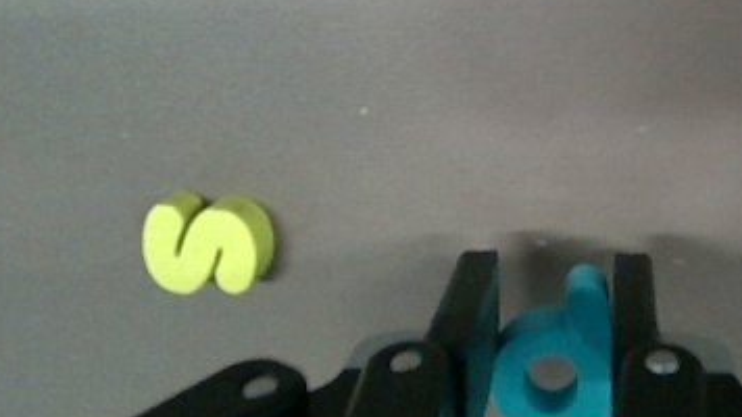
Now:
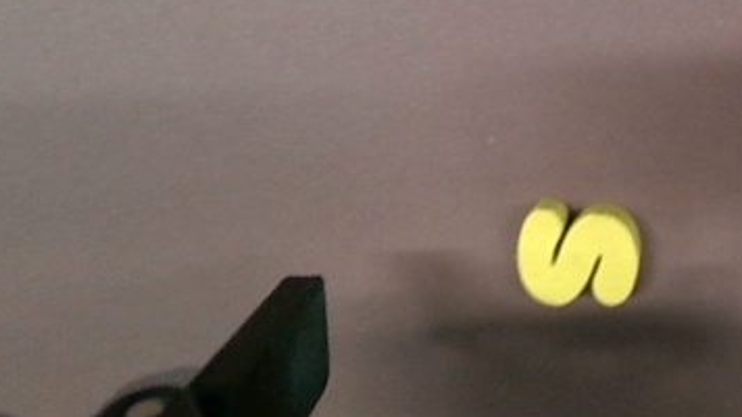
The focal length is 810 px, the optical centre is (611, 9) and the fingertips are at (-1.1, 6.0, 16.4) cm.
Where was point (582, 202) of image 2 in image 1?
[215, 193]
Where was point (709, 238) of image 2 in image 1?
[337, 226]
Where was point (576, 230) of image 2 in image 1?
[197, 224]
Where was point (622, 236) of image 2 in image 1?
[241, 229]
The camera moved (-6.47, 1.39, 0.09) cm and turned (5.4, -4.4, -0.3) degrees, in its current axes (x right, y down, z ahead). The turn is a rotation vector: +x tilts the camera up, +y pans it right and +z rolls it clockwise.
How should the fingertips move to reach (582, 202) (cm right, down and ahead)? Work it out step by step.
In image 1: (215, 193)
Lens distortion: small
Corrected for the turn = (215, 193) rotated by (-5.4, 4.4, 0.3) degrees = (279, 266)
Shift in x = 279 − 582 = -303 px
Pixels from centre = 279 − 611 = -332 px
Depth = (focal length × move right − pixels from centre × move ahead) ÷ shift = (810 × (-6.47) − (-332) × 0.09) ÷ (-303) = (-5240.7 − (-29.88)) ÷ (-303) = -5210.82 ÷ (-303) = 17.2 cm
Right of the camera = (x − centre x) × depth ÷ focal length = (582 − 611) × 17.2 ÷ 810 = -0.6 cm
Down from the camera = (y − centre y) × depth ÷ focal length = (202 − 9) × 17.2 ÷ 810 = 4.1 cm
Offset = (right, down, depth) − fingertips = (-0.6, 4.1, 17.2) − (-1.1, 6.0, 16.4) = (0.5, -1.9, 0.8) cm
Between the fingers? maybe
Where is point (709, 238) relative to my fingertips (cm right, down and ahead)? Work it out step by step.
In image 1: (337, 226)
Lens distortion: small
Corrected for the turn = (337, 226) rotated by (-5.4, 4.4, 0.3) degrees = (396, 303)
Shift in x = 396 − 709 = -313 px
Pixels from centre = 396 − 611 = -215 px
Depth = (focal length × move right − pixels from centre × move ahead) ÷ shift = (810 × (-6.47) − (-215) × 0.09) ÷ (-313) = (-5240.7 − (-19.35)) ÷ (-313) = -5221.35 ÷ (-313) = 16.7 cm
Right of the camera = (x − centre x) × depth ÷ focal length = (709 − 611) × 16.7 ÷ 810 = 2.0 cm
Down from the camera = (y − centre y) × depth ÷ focal length = (238 − 9) × 16.7 ÷ 810 = 4.7 cm
Offset = (right, down, depth) − fingertips = (2.0, 4.7, 16.7) − (-1.1, 6.0, 16.4) = (3.1, -1.3, 0.3) cm
Between the fingers? maybe
